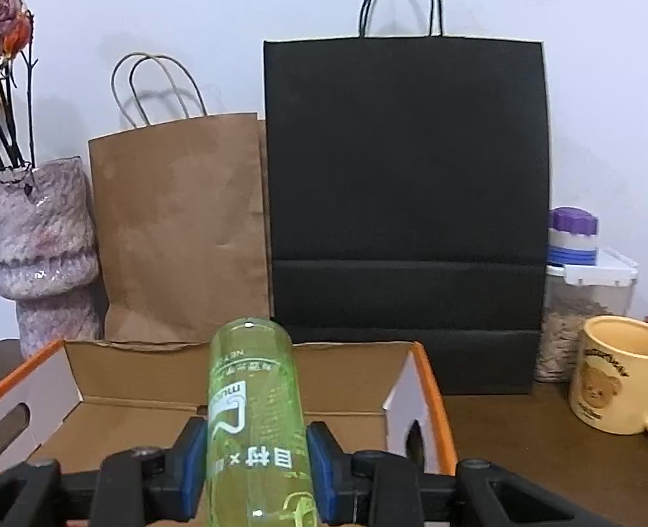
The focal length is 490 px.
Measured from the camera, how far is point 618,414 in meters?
0.349

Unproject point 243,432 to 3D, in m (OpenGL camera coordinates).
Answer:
(-0.020, -0.043, -0.118)

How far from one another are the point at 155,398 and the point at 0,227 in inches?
10.14

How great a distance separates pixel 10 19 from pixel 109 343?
320 millimetres

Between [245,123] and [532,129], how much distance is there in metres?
0.275

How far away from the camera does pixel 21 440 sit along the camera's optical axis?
1.054 feet

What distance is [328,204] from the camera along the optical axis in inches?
16.65

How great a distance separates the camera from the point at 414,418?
0.322 meters

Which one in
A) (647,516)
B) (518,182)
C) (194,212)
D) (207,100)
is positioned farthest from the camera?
(207,100)

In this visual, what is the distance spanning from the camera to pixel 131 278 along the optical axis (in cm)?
51.3

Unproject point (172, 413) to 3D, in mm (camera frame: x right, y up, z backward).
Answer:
(-137, -136, -411)

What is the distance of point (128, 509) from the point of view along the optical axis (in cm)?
6.6

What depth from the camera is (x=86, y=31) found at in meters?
0.500

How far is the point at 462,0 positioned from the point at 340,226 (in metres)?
0.296

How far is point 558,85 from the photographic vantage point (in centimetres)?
47.5

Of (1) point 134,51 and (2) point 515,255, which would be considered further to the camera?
(1) point 134,51

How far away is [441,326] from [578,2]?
408 millimetres

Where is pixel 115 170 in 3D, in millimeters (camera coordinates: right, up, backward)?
(-228, 107, -498)

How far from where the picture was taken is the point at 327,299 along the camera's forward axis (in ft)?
1.443

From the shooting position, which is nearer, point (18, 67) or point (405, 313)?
point (405, 313)

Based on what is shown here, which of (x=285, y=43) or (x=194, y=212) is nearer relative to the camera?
(x=285, y=43)

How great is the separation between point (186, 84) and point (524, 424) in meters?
0.491

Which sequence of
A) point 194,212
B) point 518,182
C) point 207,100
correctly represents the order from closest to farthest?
point 518,182
point 194,212
point 207,100
